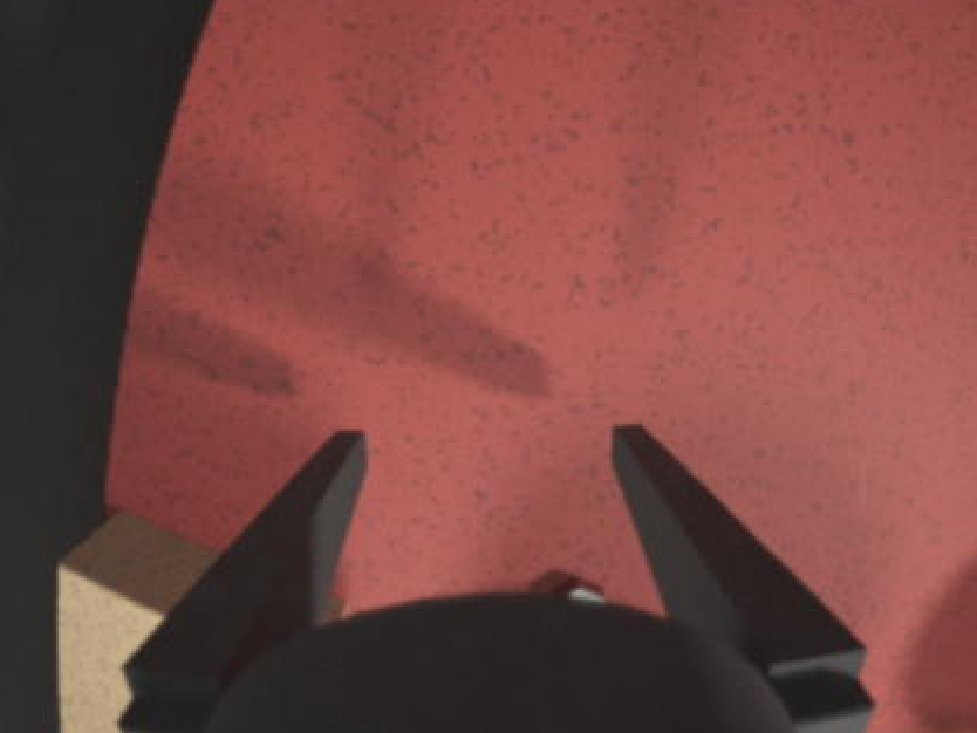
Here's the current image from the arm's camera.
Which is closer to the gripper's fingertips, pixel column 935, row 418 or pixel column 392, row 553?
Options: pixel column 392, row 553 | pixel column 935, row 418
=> pixel column 392, row 553
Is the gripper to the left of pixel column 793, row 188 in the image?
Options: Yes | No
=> Yes
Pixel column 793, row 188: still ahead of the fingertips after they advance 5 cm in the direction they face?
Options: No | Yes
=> No
